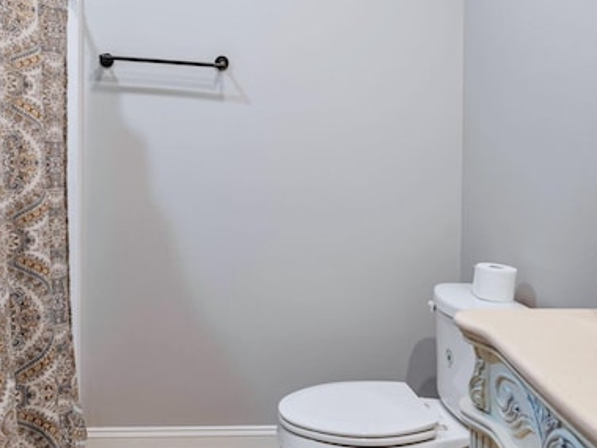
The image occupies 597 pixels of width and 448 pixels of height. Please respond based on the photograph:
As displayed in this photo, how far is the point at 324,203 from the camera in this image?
5.64 ft

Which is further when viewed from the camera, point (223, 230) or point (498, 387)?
point (223, 230)

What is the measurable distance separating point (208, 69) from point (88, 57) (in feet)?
1.45

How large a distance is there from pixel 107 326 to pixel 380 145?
4.01 feet

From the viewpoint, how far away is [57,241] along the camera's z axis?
1.32 meters

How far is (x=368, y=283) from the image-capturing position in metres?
1.78

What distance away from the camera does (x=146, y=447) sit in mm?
1776

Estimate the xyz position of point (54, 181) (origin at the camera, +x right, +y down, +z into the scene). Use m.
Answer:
(-0.71, -0.12, 1.25)

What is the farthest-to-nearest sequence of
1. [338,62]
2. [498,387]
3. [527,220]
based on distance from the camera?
[338,62], [527,220], [498,387]

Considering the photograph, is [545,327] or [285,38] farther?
[285,38]

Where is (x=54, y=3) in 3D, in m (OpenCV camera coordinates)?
(-0.75, -0.67, 1.26)

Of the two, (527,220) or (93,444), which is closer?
(527,220)

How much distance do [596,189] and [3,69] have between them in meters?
1.41

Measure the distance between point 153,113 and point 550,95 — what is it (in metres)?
1.26

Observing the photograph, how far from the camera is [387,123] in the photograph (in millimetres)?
1699

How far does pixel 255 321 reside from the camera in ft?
5.76

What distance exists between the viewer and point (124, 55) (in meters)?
1.57

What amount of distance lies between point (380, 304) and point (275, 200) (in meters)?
0.55

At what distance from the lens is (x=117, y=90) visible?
1.58m

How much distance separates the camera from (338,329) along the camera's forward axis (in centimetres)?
179

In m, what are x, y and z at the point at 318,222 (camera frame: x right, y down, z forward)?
(0.06, -0.01, 1.73)

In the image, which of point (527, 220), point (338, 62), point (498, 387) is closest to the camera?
point (498, 387)

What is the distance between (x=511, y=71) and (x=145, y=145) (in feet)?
4.07
